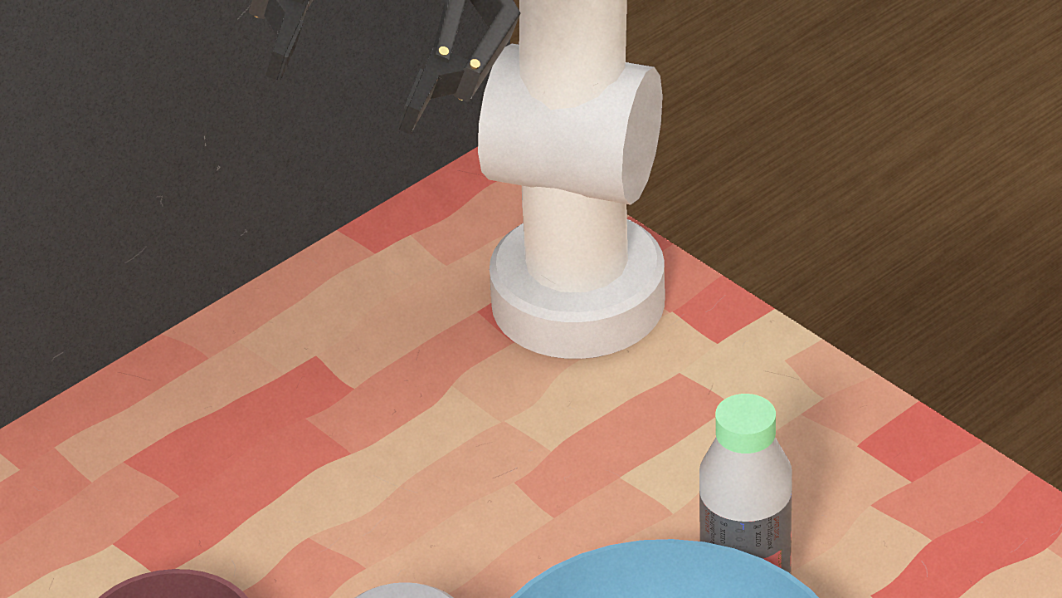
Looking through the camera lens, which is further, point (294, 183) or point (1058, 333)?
point (1058, 333)

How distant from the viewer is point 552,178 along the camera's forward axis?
1.873 m

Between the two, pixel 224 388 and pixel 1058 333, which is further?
pixel 1058 333

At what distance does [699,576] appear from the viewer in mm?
1741

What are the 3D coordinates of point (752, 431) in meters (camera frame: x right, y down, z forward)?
(0.110, 0.065, 1.702)

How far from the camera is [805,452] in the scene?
1876 millimetres

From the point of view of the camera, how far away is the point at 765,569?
172.2 cm

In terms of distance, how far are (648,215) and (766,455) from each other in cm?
183.5

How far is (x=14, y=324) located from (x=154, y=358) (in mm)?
101

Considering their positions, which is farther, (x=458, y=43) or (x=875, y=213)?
(x=875, y=213)

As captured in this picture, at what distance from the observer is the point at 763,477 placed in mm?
1717

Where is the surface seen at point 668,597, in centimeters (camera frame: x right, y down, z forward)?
(7.0, 15.1, 174.6)

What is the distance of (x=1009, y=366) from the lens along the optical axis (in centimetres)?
334.4

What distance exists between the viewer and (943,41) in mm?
3751

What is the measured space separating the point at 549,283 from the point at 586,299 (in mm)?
23

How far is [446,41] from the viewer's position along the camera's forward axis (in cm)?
153.1

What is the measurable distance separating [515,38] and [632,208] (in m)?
0.326
